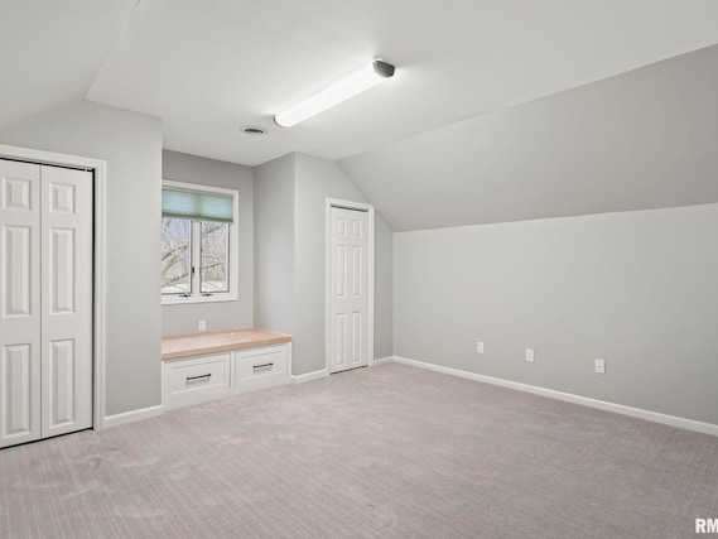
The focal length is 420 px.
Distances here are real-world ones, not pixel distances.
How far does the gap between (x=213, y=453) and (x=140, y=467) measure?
45 centimetres

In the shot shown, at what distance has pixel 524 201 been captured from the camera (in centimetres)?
416

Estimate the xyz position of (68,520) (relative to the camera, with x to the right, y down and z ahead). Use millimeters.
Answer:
(-1455, 1258, 2087)

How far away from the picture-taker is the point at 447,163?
4195 mm

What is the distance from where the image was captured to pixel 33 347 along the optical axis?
9.75 feet

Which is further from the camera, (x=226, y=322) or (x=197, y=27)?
(x=226, y=322)

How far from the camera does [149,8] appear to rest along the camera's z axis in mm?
2076

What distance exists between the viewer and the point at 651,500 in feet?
7.58

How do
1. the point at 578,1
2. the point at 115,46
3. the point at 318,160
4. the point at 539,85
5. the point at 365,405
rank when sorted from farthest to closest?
the point at 318,160, the point at 365,405, the point at 539,85, the point at 115,46, the point at 578,1

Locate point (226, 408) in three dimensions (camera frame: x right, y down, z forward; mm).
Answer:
(-1196, 1252, 3781)

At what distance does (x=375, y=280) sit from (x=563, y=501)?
3.48m

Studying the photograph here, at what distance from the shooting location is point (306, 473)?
8.52 ft

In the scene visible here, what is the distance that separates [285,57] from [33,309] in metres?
2.49

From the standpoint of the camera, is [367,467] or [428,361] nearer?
[367,467]

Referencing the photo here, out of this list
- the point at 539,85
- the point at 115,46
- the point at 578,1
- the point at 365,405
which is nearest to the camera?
the point at 578,1

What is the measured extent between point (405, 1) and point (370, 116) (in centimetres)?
151

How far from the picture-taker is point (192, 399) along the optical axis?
3867mm

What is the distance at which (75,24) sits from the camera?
192 cm

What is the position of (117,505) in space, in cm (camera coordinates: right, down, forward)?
(-128, 126, 222)

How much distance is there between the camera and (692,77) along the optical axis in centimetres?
263

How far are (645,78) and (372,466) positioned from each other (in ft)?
10.0

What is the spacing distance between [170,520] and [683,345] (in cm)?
382

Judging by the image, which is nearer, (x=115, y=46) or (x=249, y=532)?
(x=249, y=532)
